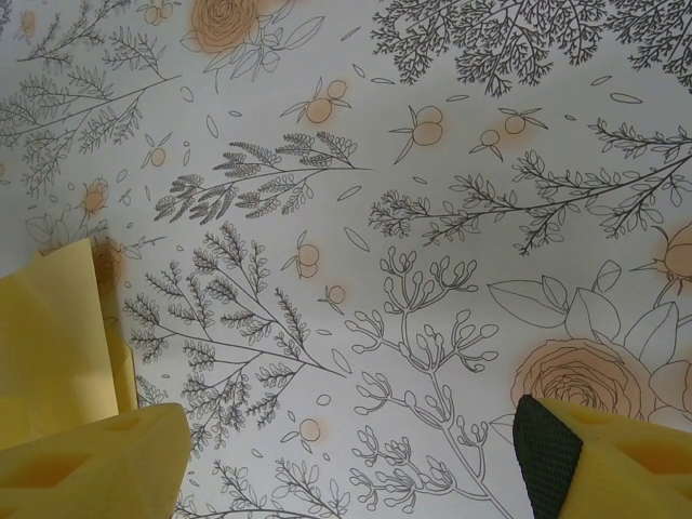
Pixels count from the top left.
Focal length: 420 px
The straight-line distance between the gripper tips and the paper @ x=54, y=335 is nineteen centimetres.
